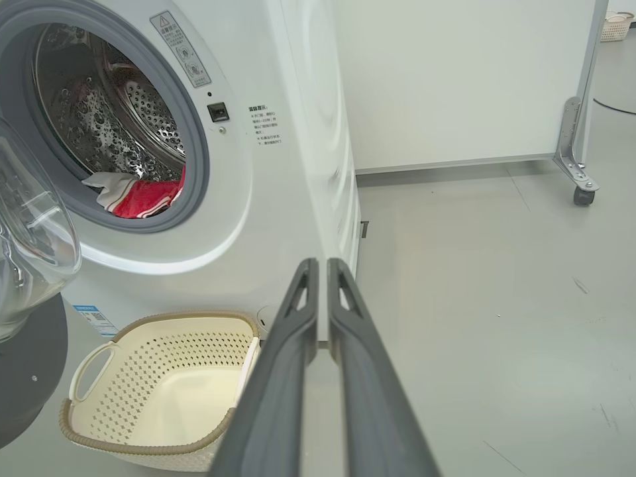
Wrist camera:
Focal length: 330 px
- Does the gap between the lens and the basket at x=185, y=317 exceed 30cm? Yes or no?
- yes
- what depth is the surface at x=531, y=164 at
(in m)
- 0.999m
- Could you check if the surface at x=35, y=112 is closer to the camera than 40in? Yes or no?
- yes
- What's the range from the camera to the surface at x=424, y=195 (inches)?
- 38.5in
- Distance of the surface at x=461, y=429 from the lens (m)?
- 0.438m
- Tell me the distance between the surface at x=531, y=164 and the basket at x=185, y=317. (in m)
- 1.052m
